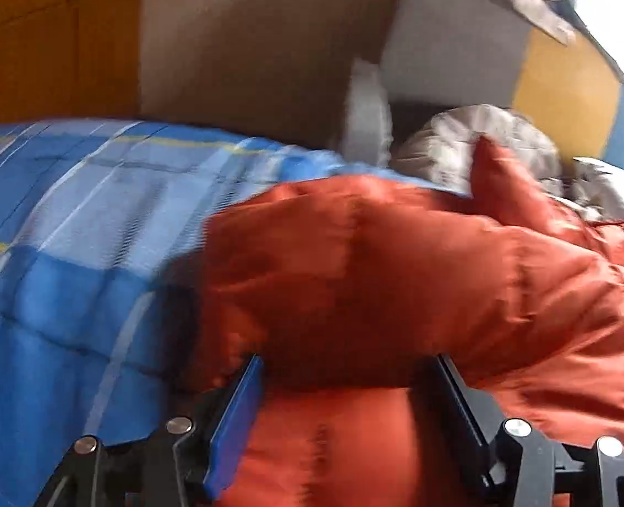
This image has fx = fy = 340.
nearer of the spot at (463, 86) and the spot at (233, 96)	The spot at (463, 86)
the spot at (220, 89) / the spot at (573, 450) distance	136.4 cm
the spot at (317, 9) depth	92.5 cm
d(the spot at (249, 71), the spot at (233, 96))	11.7 cm
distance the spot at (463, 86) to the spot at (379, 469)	89.9 cm
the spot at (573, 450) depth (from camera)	5.7 cm
